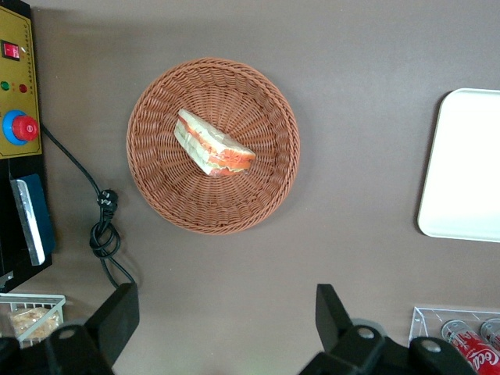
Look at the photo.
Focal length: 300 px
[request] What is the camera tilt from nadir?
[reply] 12°.
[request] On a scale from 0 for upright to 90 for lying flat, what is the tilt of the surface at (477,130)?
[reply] 89°.
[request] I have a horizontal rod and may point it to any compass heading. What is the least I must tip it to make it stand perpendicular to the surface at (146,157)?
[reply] 30°.
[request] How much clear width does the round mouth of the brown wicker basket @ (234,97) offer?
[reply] 27.1 cm.
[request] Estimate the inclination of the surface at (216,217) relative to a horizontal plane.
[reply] 55°.
